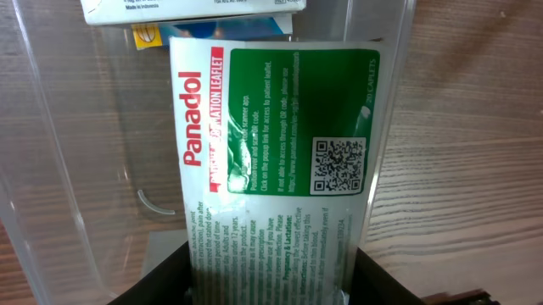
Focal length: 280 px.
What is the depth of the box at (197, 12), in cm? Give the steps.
Actual size: about 6.7 cm
Opposite edges: (84, 12), (277, 12)
Size in pixels = 277 - 84 = 193 px
Depth = focal length * actual size / size in pixels = 280 * 6.7 / 193 = 9.7 cm
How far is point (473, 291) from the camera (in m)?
0.357
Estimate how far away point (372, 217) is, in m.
0.261
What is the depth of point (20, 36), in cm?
14.7
